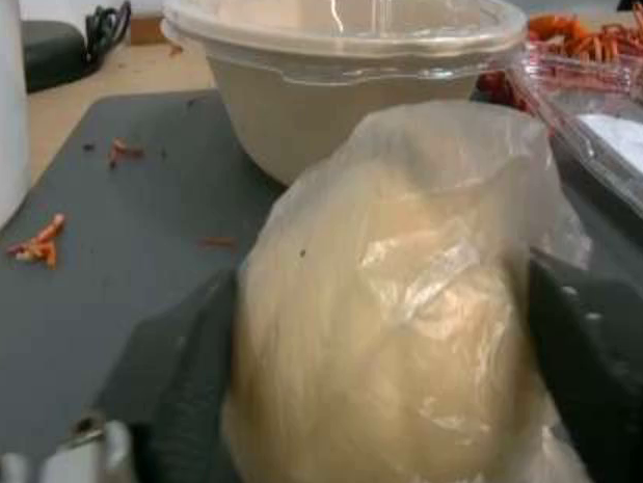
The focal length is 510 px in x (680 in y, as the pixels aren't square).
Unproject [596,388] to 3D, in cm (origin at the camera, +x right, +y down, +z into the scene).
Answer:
(4.7, 1.9, 8.4)

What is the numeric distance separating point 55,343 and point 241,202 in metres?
0.097

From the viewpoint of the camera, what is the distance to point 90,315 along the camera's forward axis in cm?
17.7

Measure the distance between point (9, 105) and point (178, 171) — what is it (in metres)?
0.078

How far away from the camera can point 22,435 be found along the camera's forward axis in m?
0.136

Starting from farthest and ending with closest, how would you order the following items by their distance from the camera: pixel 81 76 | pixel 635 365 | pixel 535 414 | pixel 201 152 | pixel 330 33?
pixel 81 76
pixel 201 152
pixel 330 33
pixel 535 414
pixel 635 365

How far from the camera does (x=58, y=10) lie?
0.565m

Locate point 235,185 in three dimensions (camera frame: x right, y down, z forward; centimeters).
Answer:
(-4.3, -2.1, 25.4)

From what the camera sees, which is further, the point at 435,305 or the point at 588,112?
the point at 588,112

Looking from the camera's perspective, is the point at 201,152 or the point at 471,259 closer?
the point at 471,259

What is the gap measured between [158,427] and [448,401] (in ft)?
0.164

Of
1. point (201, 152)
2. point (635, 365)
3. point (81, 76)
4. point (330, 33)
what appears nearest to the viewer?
point (635, 365)

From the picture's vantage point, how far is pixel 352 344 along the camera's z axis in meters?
0.091

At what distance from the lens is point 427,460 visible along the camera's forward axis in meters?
0.089

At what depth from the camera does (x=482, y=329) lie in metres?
0.096

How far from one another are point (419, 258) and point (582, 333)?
0.030 metres

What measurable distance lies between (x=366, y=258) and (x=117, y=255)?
14.3cm

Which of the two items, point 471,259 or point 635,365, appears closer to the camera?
point 635,365

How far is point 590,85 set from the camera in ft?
0.914

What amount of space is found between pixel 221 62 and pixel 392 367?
145 millimetres

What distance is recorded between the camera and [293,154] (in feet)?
0.683

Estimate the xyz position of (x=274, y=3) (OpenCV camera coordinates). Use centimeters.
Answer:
(-1.7, -6.4, 18.3)

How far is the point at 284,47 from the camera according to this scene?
0.546 ft
